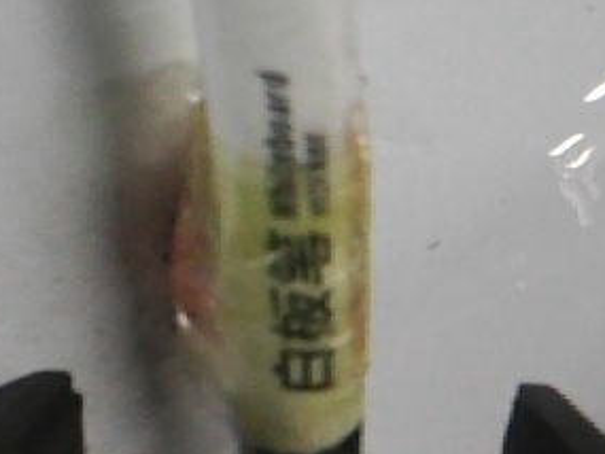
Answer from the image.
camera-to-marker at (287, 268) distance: 10.1 cm.
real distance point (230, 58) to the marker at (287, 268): 2.2 cm.
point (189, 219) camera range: 12.6 cm.
